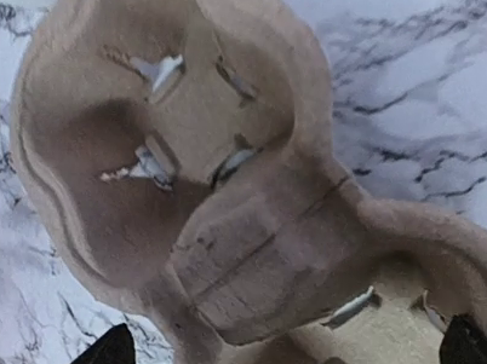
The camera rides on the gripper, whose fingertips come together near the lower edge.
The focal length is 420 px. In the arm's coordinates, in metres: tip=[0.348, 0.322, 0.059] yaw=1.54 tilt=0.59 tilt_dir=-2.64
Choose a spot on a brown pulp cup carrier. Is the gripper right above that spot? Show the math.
Brown pulp cup carrier: at (241, 263)
Where the gripper would land: (330, 296)
Gap right in the image ≈ -0.007 m
Gap up in the image ≈ 0.026 m
Image right, in the arm's axes = (cos(yaw), sin(yaw)) = (cos(1.54), sin(1.54)) = (0.031, 1.000)
Image up, in the arm's axes = (-sin(yaw), cos(yaw)) = (-1.000, 0.031)
Move = gap right × image right + gap up × image up = -0.007 × (0.031, 1.000) + 0.026 × (-1.000, 0.031) = (-0.026, -0.006) m
Goal = tip + move = (0.348, 0.322) + (-0.026, -0.006) = (0.322, 0.316) m
Distance to move = √((-0.026)² + (-0.006)²) = 0.027 m
Lined up (within 0.02 m)? 0.027 ≥ 0.02, so no
